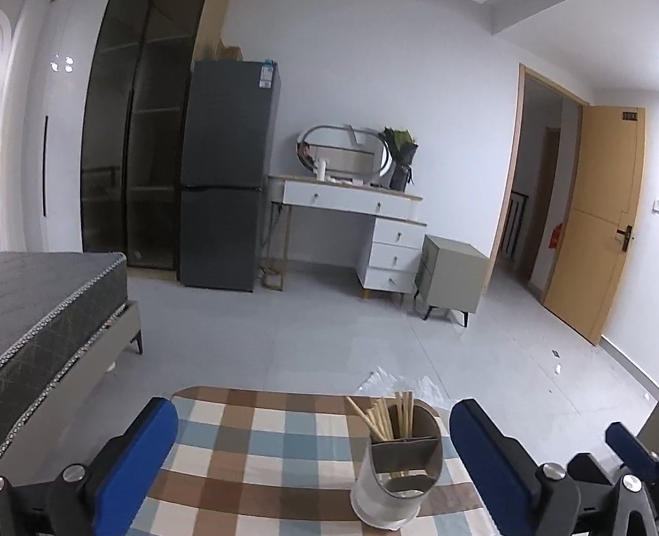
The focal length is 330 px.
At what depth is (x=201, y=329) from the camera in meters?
1.513

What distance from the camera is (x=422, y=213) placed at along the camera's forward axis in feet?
7.860

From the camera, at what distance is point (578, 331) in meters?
2.261

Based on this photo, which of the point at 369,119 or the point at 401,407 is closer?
the point at 401,407

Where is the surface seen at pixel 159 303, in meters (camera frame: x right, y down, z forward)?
(-0.960, 0.179, 1.681)

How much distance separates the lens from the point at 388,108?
2.159 metres

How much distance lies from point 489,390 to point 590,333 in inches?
65.15

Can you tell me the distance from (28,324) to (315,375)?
108.3 cm

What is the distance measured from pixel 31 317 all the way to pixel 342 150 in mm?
2070

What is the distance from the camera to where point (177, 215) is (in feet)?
6.036

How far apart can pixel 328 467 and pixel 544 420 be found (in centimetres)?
123.4

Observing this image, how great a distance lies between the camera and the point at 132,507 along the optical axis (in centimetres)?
5.9

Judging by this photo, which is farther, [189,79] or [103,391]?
[189,79]

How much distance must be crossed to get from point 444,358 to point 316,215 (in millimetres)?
1380

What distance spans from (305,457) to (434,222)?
7.221 feet

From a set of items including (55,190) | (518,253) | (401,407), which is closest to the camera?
(401,407)

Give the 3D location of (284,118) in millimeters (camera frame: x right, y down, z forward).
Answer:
(-302, -1060, 2144)

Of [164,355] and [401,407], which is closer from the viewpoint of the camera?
[401,407]

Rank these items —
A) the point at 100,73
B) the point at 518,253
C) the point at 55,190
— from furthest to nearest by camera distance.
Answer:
1. the point at 518,253
2. the point at 55,190
3. the point at 100,73

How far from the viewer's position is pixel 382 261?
206.9 cm

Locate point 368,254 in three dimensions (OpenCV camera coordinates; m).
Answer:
(0.248, -0.089, 2.096)

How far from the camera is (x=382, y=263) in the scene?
2.072 meters

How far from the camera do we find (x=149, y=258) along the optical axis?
77.63 inches
